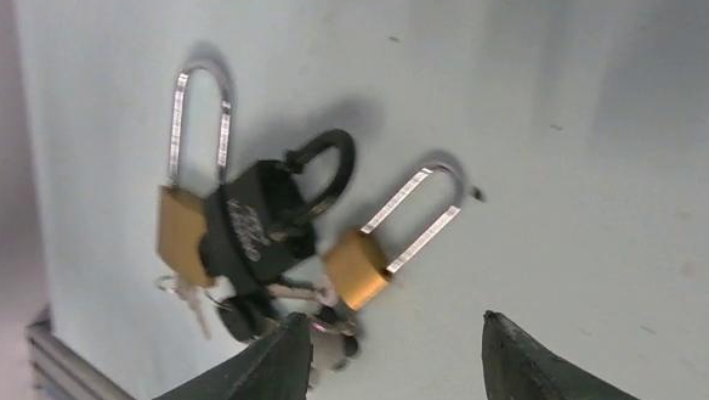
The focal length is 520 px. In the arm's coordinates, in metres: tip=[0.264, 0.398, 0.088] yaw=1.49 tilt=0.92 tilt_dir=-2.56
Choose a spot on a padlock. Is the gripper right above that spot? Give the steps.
Padlock: at (361, 269)
Where the gripper would land: (510, 280)
Offset right in the image ≈ -0.064 m
Offset up in the image ≈ -0.002 m
Image right, in the arm's axes = (cos(yaw), sin(yaw)) = (cos(1.49), sin(1.49)) = (0.081, 0.997)
Image up, in the arm's axes = (-sin(yaw), cos(yaw)) = (-0.997, 0.081)
Move = offset right * image right + offset up * image up = -0.064 * (0.081, 0.997) + (-0.002) * (-0.997, 0.081) = (-0.003, -0.064) m
Target = tip + move = (0.264, 0.398) + (-0.003, -0.064) = (0.261, 0.334) m
Length of the move = sqrt((-0.003)^2 + (-0.064)^2) = 0.064 m
Lined up (within 0.02 m)? 0.064 >= 0.02, so no
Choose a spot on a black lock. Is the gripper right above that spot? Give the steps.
Black lock: at (260, 237)
Where the gripper would land: (510, 280)
Offset right in the image ≈ -0.117 m
Offset up in the image ≈ 0.009 m
Image right, in the arm's axes = (cos(yaw), sin(yaw)) = (cos(1.49), sin(1.49)) = (0.081, 0.997)
Image up, in the arm's axes = (-sin(yaw), cos(yaw)) = (-0.997, 0.081)
Move = offset right * image right + offset up * image up = -0.117 * (0.081, 0.997) + 0.009 * (-0.997, 0.081) = (-0.018, -0.116) m
Target = tip + move = (0.264, 0.398) + (-0.018, -0.116) = (0.246, 0.282) m
Length of the move = sqrt((-0.018)^2 + (-0.116)^2) = 0.117 m
Lined up (within 0.02 m)? 0.117 >= 0.02, so no
